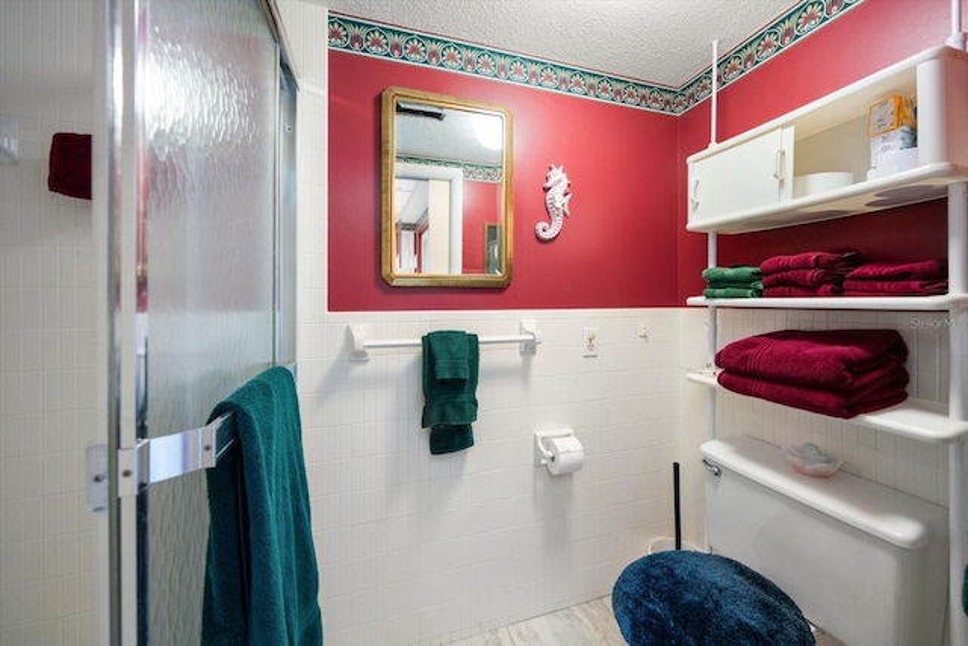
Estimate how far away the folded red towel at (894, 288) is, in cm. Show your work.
Opposite edges: (842, 288), (947, 288)
Real size ≈ 24.3 cm
Size in pixels = 947 − 842 = 105 px
Focal length ≈ 400 px
Depth = focal length × real size ÷ size in pixels = 400 × 24.3 ÷ 105 = 92.6 cm
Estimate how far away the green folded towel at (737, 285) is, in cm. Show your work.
Opposite edges: (707, 284), (762, 284)
Real size ≈ 17.6 cm
Size in pixels = 762 − 707 = 55 px
Depth = focal length × real size ÷ size in pixels = 400 × 17.6 ÷ 55 = 128.0 cm
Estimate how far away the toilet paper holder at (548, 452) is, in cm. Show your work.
Opposite edges: (533, 435), (573, 435)
Real size ≈ 15.4 cm
Size in pixels = 573 − 533 = 40 px
Depth = focal length × real size ÷ size in pixels = 400 × 15.4 ÷ 40 = 154.0 cm
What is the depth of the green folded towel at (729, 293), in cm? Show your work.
Opposite edges: (703, 292), (762, 293)
Real size ≈ 18.8 cm
Size in pixels = √((762 − 703)² + (293 − 292)²) = 59 px
Depth = focal length × real size ÷ size in pixels = 400 × 18.8 ÷ 59 = 127.5 cm
